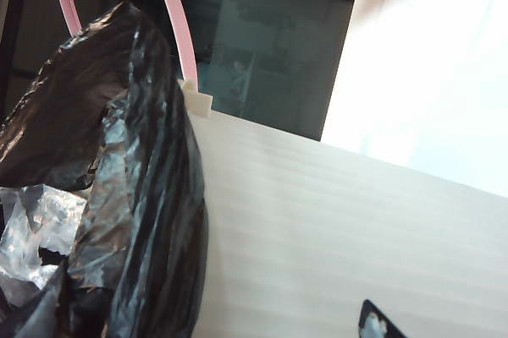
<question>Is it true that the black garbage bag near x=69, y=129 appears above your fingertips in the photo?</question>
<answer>Yes.</answer>
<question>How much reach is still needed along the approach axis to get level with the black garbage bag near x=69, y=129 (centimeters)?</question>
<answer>18.4 cm.</answer>
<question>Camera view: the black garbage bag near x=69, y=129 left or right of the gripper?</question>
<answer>Left.</answer>
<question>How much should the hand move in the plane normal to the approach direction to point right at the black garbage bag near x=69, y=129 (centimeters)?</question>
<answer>12.1 cm to the left, then 5.0 cm down.</answer>
